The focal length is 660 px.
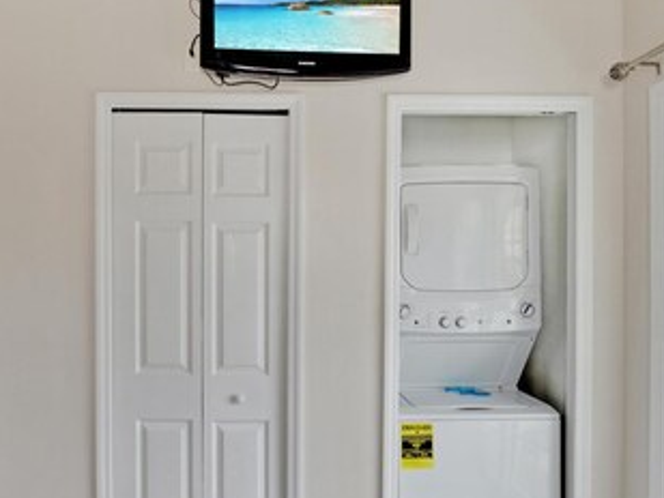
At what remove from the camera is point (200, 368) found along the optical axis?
98.0 inches

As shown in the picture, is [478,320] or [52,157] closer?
[52,157]

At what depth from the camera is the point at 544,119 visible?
9.76 feet

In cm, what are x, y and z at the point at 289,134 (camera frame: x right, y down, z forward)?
(-17, -44, 254)

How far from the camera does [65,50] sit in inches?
95.7

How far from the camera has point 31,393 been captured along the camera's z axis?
7.86ft

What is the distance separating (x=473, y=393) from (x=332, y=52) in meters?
1.61

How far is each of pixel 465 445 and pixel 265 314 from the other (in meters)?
0.96

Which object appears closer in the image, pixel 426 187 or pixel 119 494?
pixel 119 494

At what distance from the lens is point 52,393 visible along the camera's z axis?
7.89 ft

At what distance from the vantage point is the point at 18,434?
2387 mm

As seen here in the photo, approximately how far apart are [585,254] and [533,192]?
0.44 m

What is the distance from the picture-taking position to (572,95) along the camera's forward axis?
8.68 ft

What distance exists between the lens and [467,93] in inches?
102

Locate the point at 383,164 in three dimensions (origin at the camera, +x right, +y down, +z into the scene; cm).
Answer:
(19, -32, 256)

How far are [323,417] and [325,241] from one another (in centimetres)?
68

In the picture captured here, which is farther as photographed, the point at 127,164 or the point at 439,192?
the point at 439,192

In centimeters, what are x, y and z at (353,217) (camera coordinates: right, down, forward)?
(7, -12, 254)

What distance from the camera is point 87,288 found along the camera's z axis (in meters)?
2.43

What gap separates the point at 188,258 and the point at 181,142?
45 cm

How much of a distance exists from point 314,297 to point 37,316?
1.06 metres
